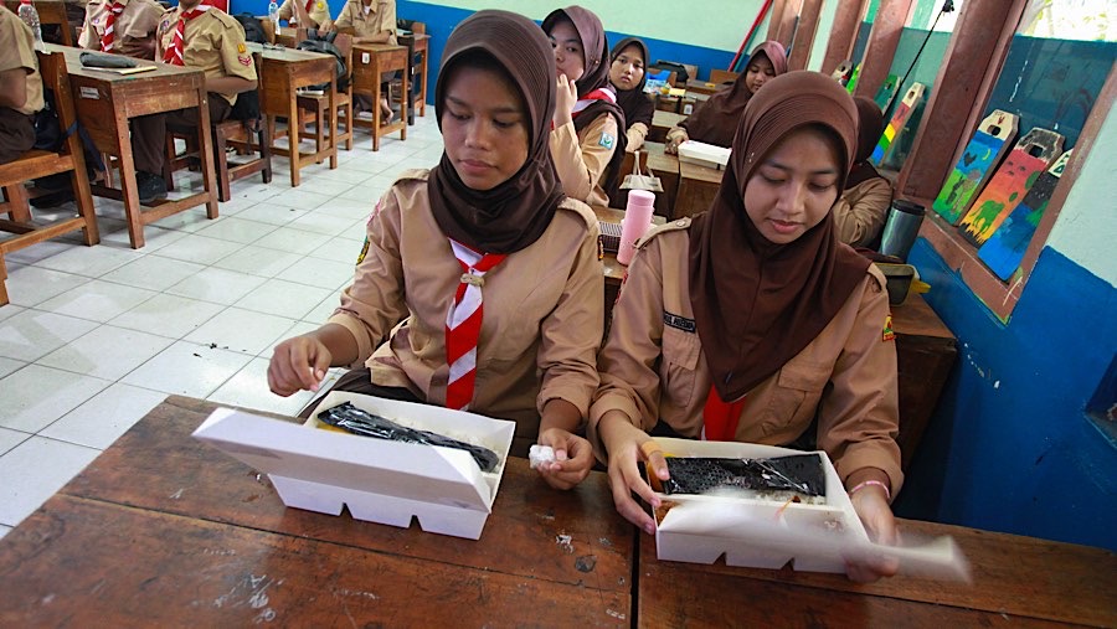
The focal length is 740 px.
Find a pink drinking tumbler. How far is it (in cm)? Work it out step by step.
Pixel: (634, 222)
Opposite edges: (622, 263), (645, 190)
Size in pixels = sqrt((645 - 622)^2 + (263 - 190)^2) = 77 px
Physical size ≈ 18.4 cm
Depth = focal length * physical size / size in pixels = 740 * 18.4 / 77 = 176.8 cm
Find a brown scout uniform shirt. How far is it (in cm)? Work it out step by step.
Pixel: (775, 405)
Opposite edges: (611, 328), (899, 412)
Size in pixels = sqrt((899 - 611)^2 + (412 - 328)^2) = 300 px
Physical size ≈ 51.2 cm
Depth = focal length * physical size / size in pixels = 740 * 51.2 / 300 = 126.3 cm
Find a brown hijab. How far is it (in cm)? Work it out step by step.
Pixel: (757, 269)
Opposite edges: (737, 398), (804, 71)
Size in pixels = sqrt((804 - 737)^2 + (398 - 71)^2) = 334 px
Physical size ≈ 54.5 cm
Depth = focal length * physical size / size in pixels = 740 * 54.5 / 334 = 120.7 cm
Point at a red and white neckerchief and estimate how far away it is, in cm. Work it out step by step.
Pixel: (466, 324)
Opposite edges: (456, 408), (474, 251)
Size in pixels = sqrt((474 - 456)^2 + (408 - 251)^2) = 158 px
Physical size ≈ 27.6 cm
Depth = focal length * physical size / size in pixels = 740 * 27.6 / 158 = 129.3 cm
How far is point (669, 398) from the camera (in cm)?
133.1
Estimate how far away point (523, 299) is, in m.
1.305
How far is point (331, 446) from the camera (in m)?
0.804
